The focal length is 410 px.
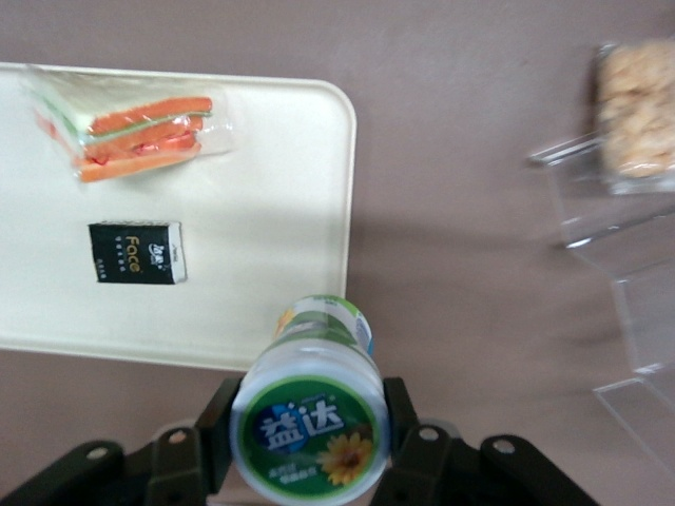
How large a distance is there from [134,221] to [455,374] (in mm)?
334

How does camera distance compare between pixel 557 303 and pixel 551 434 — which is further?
pixel 551 434

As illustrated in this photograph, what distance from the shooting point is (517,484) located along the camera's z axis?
8.7cm

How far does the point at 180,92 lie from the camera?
328 millimetres

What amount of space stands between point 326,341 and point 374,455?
3.9 centimetres

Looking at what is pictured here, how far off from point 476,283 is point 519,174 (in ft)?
0.330

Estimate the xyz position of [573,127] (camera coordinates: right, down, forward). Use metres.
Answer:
(0.186, -0.102, 0.325)

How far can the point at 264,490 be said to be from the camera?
133 mm

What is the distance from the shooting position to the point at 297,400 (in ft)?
0.413

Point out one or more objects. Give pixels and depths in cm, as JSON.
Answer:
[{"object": "green gum", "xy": [312, 423], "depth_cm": 12.7}]

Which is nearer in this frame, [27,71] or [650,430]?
[27,71]

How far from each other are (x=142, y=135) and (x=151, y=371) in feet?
0.802

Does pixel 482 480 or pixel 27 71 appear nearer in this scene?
pixel 482 480

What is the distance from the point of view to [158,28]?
12.92 inches

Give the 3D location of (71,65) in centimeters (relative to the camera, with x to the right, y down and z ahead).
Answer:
(-22.9, -15.9, 34.0)

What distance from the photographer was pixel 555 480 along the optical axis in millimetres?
87

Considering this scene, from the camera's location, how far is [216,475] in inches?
4.59

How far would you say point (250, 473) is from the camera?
0.432 feet
